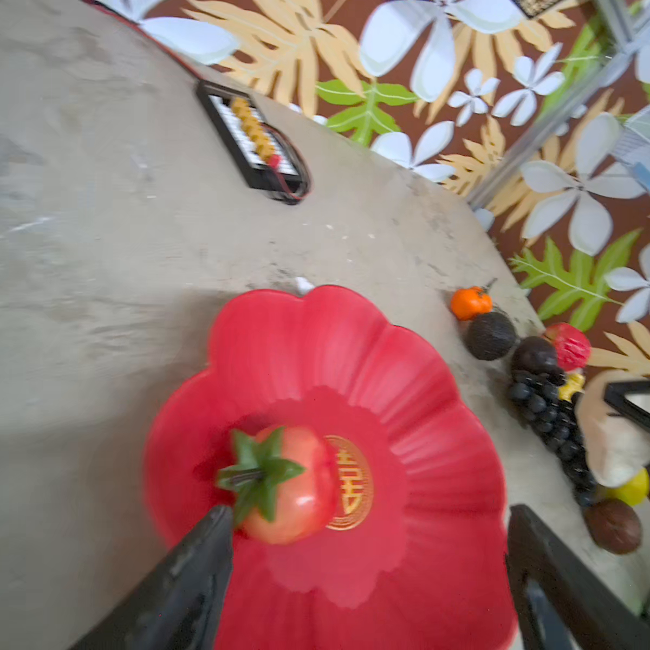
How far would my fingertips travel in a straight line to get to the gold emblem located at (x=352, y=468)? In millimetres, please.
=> 186 mm.
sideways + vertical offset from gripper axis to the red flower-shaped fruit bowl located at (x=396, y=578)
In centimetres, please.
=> Right by 1.9 cm; down by 16.6 cm.
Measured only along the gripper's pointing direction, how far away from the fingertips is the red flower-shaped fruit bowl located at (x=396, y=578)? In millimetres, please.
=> 85 mm.
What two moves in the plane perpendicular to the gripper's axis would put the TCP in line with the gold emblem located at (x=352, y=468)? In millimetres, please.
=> Left by 11 mm; down by 126 mm.
